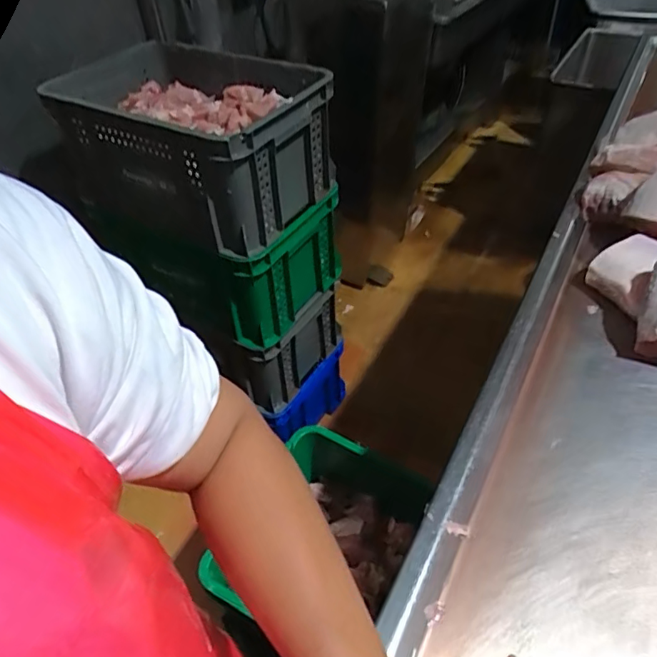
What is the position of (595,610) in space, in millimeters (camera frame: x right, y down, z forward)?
(254, 268, 521)

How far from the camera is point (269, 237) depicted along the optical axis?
3.506 ft

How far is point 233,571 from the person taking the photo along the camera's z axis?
356 millimetres

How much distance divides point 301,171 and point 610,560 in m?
0.840

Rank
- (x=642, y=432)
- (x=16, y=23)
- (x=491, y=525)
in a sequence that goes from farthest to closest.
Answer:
1. (x=16, y=23)
2. (x=642, y=432)
3. (x=491, y=525)

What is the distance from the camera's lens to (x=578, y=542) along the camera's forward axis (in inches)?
22.04

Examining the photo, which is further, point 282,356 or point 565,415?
point 282,356

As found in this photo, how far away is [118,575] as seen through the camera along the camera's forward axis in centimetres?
22.3

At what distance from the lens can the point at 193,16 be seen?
1.452 metres

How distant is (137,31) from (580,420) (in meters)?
1.358

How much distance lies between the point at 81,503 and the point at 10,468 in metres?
0.032

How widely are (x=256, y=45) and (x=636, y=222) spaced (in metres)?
1.339

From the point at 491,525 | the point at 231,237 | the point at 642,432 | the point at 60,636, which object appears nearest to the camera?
the point at 60,636

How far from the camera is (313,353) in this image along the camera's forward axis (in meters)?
1.397

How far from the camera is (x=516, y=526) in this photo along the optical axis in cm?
57.7

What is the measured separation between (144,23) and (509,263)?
1.452 m

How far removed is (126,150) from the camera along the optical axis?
105.6 centimetres

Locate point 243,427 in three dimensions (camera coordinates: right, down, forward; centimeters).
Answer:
(-5.9, 6.9, 38.3)

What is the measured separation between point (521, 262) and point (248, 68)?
1272 millimetres

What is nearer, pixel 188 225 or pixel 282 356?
pixel 188 225

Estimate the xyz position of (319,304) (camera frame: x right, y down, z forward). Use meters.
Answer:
(-0.022, -0.060, 1.368)

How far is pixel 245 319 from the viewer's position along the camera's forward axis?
1181 mm
